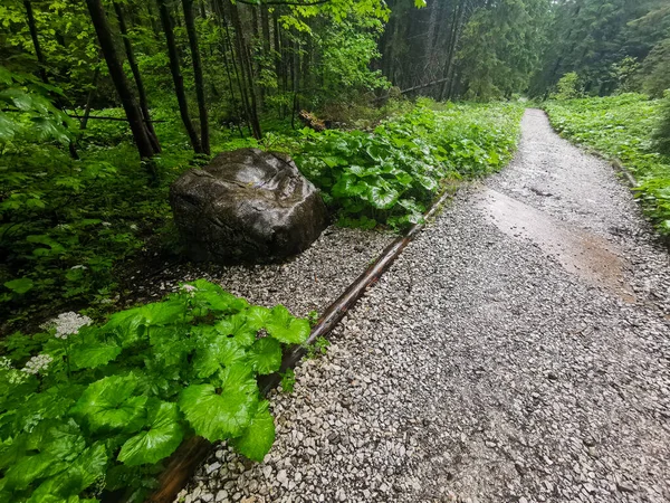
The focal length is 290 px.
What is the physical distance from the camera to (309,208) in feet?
13.2

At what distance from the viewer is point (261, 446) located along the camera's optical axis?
154 centimetres

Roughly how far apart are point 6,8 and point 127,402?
6697mm

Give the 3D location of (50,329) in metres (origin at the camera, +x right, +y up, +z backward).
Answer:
(-2.24, -0.61, -2.28)

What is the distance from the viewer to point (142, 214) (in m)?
4.20

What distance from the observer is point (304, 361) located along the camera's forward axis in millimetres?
2461

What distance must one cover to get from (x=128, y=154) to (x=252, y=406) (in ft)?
16.9

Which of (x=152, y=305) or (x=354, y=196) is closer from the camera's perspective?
(x=152, y=305)

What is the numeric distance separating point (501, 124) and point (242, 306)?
13344mm

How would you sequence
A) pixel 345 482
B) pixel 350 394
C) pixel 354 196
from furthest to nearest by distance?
pixel 354 196, pixel 350 394, pixel 345 482

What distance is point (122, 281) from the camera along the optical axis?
10.6 ft

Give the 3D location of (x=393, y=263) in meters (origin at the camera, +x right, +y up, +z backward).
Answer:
(0.77, -0.15, -3.79)

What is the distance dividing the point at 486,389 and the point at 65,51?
862 cm

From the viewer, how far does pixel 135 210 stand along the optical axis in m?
4.20

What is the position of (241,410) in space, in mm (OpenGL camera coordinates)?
(-482, -822, -1493)

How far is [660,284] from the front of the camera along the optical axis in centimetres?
348

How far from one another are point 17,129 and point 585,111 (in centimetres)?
2357

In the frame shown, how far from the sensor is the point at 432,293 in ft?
10.9

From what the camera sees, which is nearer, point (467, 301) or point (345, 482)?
point (345, 482)

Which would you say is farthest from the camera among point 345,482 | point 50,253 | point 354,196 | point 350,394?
point 354,196

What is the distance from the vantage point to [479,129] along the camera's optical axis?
883 centimetres

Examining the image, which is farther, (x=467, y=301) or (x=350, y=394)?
(x=467, y=301)

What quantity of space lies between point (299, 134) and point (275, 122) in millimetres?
2676
